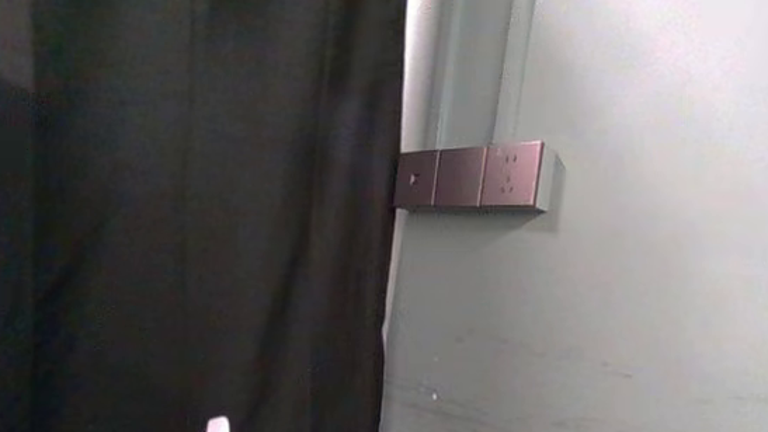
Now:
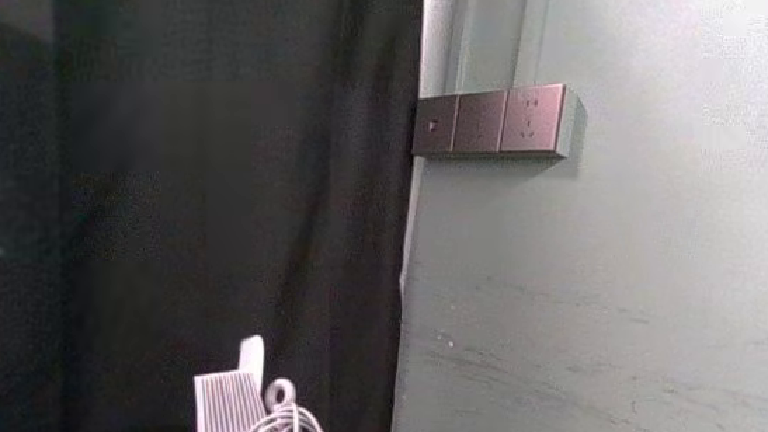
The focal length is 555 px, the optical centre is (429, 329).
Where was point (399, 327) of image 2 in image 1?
[382, 379]
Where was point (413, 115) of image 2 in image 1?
[395, 169]
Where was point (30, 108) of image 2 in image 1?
[5, 168]
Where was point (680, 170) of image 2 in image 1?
[657, 226]
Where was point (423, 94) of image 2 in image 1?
[404, 149]
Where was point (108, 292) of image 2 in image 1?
[82, 349]
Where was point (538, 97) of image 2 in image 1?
[517, 153]
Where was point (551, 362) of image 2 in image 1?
[535, 416]
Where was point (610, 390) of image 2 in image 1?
out of view
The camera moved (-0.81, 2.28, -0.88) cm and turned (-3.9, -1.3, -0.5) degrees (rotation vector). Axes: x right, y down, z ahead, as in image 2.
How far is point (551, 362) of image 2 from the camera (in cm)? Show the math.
Match in image 1: (535, 416)
Lens distortion: small
Corrected for the turn = (535, 416) rotated by (3.9, 1.3, 0.5) degrees = (547, 379)
Disparity in y = 379 - 362 = 17 px
Pixels from centre = 379 - 329 = 50 px
Depth = (focal length * move down - pixels from centre * move ahead) / disparity = (555 * 2.28 - 50 * (-0.88)) / 17 = (1265.4 - (-44)) / 17 = 1309.4 / 17 = 77.0 cm
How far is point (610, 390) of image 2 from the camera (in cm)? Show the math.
Match in image 1: out of view, so can't triangulate
Depth: about 72.0 cm
